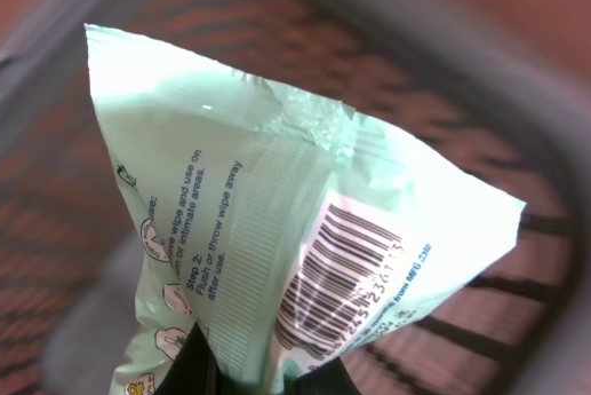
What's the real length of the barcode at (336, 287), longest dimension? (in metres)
about 0.026 metres
